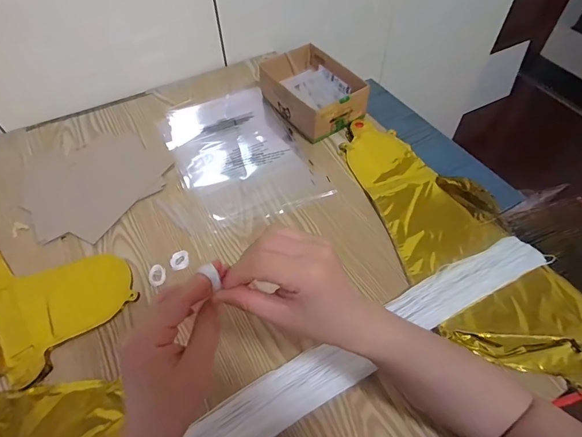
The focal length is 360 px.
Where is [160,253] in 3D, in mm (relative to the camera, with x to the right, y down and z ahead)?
(-190, 50, 513)

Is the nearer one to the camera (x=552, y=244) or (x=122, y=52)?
(x=122, y=52)

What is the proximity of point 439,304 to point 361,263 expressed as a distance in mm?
111

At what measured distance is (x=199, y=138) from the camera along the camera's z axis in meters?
0.666

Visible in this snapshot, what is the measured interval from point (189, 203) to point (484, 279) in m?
0.439

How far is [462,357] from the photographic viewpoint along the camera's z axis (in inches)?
12.72

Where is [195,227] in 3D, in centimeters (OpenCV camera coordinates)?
(-14.5, 1.4, 53.6)

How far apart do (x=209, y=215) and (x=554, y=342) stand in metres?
0.485

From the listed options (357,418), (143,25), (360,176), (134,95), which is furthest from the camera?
(134,95)

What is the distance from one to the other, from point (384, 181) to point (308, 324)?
1.293 feet

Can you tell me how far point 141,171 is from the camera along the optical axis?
616 millimetres

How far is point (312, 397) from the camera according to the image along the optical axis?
0.399m

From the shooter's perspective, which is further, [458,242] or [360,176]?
[360,176]

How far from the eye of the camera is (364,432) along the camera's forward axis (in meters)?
0.383

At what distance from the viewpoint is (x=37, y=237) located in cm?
53.4

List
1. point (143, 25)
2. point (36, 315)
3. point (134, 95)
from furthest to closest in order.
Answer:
point (134, 95)
point (143, 25)
point (36, 315)

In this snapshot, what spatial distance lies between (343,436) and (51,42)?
756 millimetres

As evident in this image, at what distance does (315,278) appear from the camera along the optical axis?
0.236m

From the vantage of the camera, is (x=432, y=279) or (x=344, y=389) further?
(x=432, y=279)

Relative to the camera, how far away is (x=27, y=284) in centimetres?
48.7

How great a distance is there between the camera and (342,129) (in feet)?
2.183

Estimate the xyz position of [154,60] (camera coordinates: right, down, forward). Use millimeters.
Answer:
(-280, -323, 723)

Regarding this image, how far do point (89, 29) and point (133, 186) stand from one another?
12.08 inches
